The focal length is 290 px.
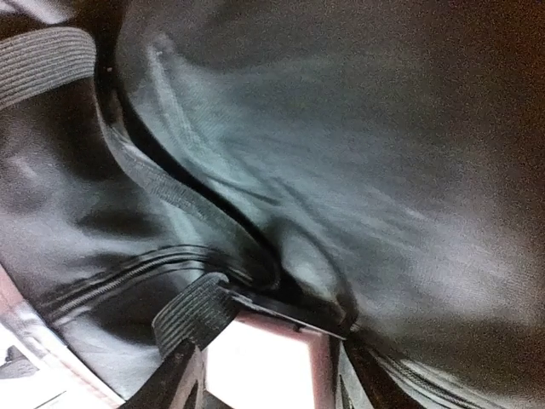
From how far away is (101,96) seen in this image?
84 millimetres

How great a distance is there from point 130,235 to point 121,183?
21 millimetres

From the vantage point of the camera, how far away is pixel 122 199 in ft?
0.329

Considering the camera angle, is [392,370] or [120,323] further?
[120,323]

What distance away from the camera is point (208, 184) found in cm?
8.6

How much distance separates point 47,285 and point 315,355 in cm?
10.6

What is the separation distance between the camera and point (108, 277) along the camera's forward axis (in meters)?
0.107

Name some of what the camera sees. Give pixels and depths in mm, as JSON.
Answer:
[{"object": "small pink-white box", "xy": [266, 363], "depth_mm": 94}, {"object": "black elastic strap", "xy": [192, 311], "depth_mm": 97}]

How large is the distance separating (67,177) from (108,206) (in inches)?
0.76

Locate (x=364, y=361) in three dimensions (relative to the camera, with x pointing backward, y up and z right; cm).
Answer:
(-7.4, -4.6, 2.9)

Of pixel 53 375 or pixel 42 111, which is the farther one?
pixel 53 375

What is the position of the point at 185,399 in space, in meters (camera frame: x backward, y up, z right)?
(-0.078, -0.062, -0.026)

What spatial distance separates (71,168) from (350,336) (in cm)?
11.1

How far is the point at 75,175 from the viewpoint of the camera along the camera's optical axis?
0.294 feet

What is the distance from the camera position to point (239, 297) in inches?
3.87

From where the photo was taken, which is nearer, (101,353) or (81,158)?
(81,158)

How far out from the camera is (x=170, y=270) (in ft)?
0.384

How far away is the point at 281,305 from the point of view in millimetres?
91
